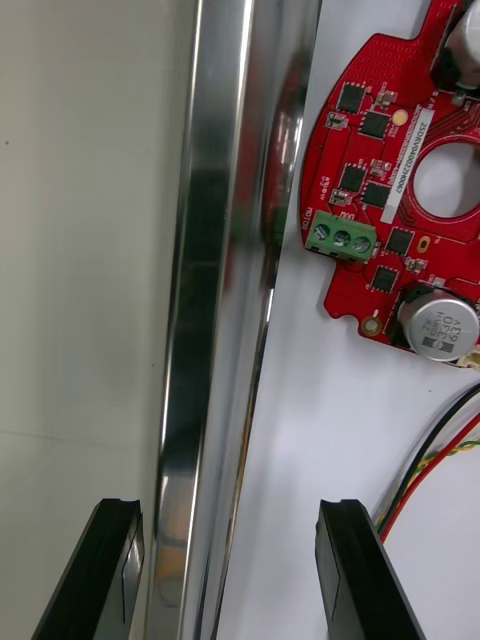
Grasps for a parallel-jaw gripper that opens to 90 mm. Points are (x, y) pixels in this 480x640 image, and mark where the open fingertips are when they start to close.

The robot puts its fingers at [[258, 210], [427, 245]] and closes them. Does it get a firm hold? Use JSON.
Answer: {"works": false, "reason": "blocked"}

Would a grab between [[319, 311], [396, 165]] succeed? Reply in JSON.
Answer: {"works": true}

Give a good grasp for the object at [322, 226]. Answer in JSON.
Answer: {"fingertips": [[318, 294], [360, 172]]}

